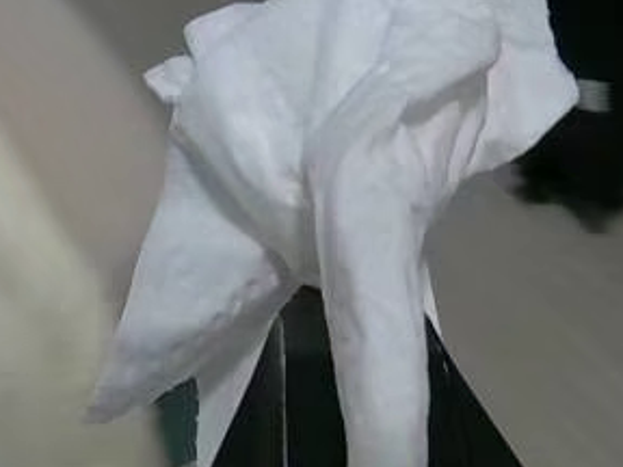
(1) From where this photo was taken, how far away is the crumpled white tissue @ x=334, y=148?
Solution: ~9.2 cm.
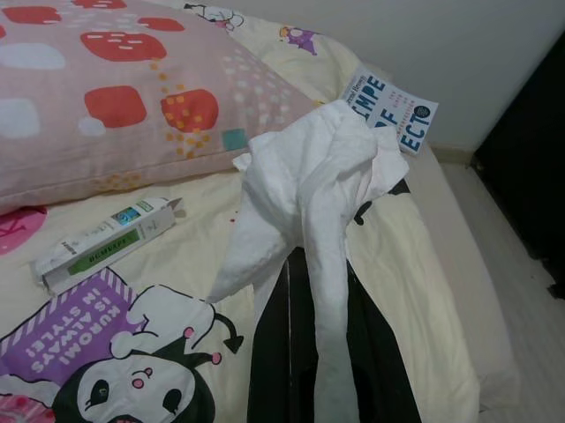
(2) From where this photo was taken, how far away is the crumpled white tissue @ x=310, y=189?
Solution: ~9.5 cm.
